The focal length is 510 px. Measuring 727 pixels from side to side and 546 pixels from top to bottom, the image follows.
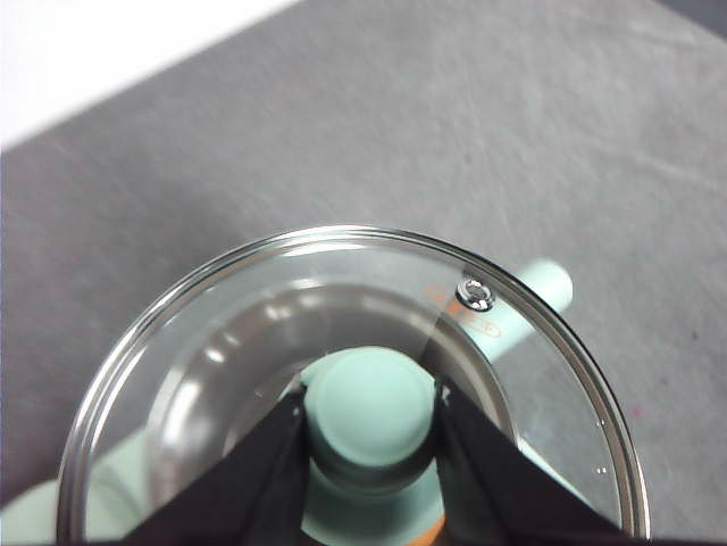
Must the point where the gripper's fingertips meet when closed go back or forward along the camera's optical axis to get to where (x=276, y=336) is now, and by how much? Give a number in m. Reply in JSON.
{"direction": "forward", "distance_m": 0.058}

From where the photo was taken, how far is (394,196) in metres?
0.46

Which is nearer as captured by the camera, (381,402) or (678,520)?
(381,402)

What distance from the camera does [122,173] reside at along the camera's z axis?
45.2 centimetres

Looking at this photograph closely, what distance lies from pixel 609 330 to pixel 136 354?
0.37 m

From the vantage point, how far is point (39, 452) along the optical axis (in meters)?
0.34

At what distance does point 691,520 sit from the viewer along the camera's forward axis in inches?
13.72

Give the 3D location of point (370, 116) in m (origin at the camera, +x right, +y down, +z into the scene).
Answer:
(-0.001, -0.154, 0.508)

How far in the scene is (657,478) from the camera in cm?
36.1

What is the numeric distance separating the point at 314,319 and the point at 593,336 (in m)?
0.30

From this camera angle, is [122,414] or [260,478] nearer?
[260,478]

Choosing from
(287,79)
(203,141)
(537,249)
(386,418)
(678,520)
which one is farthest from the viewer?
(287,79)

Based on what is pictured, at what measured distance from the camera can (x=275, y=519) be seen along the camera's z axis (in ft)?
0.30

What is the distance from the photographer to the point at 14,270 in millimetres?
401

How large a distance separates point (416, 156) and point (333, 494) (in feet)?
1.34

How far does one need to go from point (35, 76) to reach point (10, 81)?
20mm

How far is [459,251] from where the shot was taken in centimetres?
18.4

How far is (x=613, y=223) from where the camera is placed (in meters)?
0.47

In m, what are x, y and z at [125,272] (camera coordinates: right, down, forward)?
(-0.193, -0.001, 0.406)

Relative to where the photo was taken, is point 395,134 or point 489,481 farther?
point 395,134

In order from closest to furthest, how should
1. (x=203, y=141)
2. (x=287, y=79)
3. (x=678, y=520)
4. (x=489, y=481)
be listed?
1. (x=489, y=481)
2. (x=678, y=520)
3. (x=203, y=141)
4. (x=287, y=79)

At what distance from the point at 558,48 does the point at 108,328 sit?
53.5 cm

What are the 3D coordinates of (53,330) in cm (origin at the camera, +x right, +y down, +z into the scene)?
(-23.3, 4.2, 38.0)

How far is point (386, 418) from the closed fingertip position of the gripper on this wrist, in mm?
17

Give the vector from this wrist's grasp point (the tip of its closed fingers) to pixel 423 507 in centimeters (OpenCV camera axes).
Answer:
(1.1, 2.3, -0.6)

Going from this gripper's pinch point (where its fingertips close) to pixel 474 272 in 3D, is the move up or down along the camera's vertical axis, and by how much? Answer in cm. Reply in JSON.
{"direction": "up", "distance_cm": 3.0}

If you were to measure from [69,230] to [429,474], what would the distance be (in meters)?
0.41
